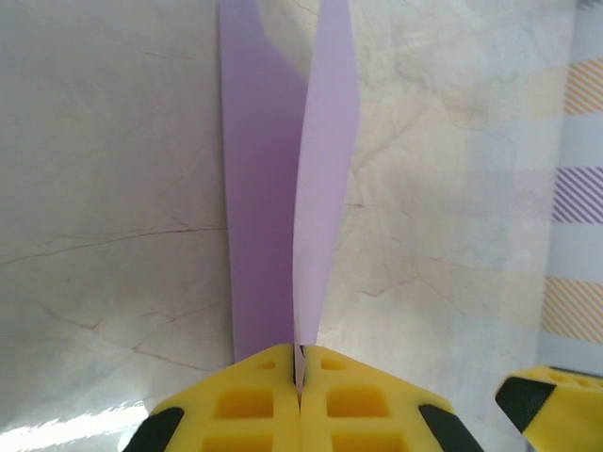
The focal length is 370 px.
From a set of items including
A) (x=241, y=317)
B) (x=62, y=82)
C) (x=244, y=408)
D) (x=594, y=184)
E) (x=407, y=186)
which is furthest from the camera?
(x=594, y=184)

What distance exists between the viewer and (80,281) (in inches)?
3.90

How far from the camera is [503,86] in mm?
340

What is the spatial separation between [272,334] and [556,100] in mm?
552

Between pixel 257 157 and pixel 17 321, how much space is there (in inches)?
3.48

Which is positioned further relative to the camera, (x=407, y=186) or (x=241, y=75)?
(x=407, y=186)

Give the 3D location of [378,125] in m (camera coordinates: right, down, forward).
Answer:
(0.043, -0.054, 0.196)

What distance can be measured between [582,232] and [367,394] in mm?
626

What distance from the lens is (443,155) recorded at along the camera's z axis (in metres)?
0.26

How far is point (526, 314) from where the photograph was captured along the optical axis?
458 mm

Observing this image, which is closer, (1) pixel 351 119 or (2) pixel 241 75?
(2) pixel 241 75

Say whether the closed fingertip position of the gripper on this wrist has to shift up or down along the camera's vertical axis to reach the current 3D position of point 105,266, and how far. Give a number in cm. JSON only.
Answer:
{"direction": "up", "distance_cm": 2.4}

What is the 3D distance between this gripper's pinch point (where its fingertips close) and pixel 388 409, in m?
0.03

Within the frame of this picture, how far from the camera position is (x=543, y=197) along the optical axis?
1.594 feet

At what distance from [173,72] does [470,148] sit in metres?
0.25

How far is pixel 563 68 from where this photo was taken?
0.52 m

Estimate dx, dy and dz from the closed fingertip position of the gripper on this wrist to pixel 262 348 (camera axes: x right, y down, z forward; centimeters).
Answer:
(-1.4, 1.3, 5.2)

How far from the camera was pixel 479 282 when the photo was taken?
1.071 ft

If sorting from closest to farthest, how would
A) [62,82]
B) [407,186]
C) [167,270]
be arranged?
[62,82]
[167,270]
[407,186]

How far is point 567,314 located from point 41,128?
2.180 feet

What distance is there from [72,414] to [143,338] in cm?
2.6

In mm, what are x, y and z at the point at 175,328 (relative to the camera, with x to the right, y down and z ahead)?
(-39, 33, 120)

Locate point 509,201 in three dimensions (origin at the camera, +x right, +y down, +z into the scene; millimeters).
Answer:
(217, -26, 374)

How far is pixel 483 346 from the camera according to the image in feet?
1.14

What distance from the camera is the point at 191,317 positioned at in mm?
124

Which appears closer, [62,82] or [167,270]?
[62,82]

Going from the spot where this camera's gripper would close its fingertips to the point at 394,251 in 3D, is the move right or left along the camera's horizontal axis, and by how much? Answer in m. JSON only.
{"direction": "right", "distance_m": 0.057}
